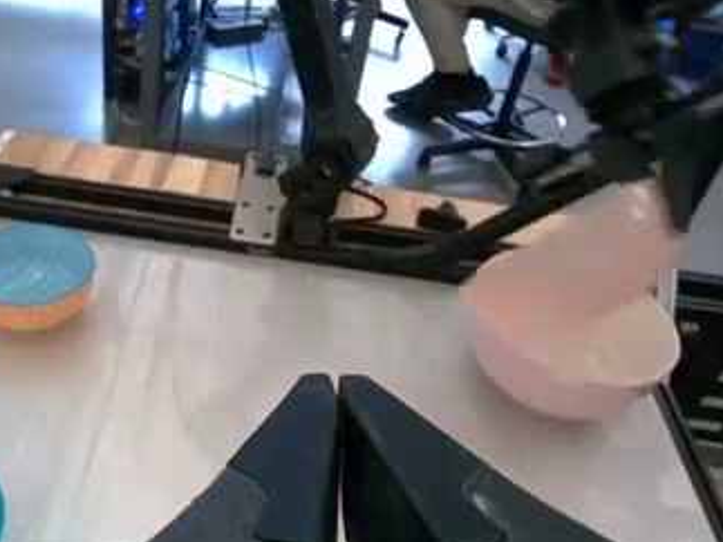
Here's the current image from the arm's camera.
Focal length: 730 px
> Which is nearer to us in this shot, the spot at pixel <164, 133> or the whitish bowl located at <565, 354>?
whitish bowl located at <565, 354>
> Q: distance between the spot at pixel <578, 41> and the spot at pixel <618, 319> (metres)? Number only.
0.26
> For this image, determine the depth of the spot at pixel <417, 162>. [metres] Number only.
2.80
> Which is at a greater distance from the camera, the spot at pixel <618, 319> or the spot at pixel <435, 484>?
spot at pixel <618, 319>
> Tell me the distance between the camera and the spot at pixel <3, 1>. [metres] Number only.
3.56
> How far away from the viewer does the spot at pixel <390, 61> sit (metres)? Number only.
3.43
